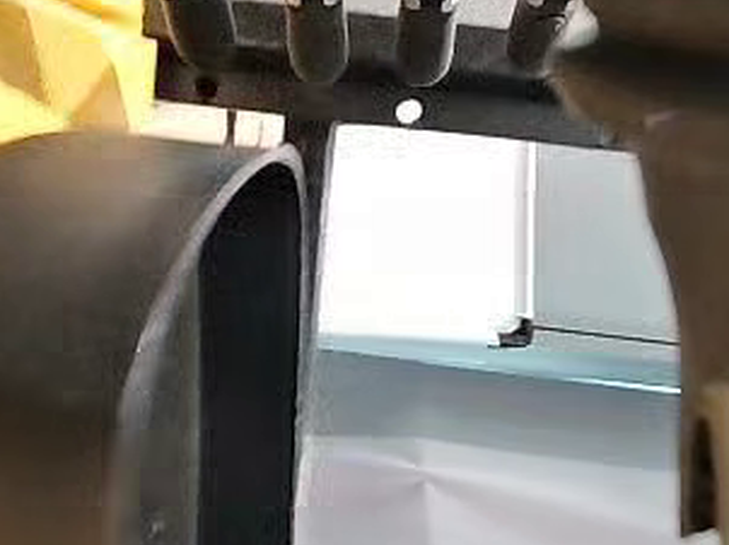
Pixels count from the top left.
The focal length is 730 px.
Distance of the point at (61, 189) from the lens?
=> 97 mm
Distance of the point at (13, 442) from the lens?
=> 76 mm
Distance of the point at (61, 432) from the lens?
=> 76 mm
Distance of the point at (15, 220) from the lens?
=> 90 mm
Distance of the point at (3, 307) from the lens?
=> 81 mm
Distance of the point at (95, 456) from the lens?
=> 76 mm
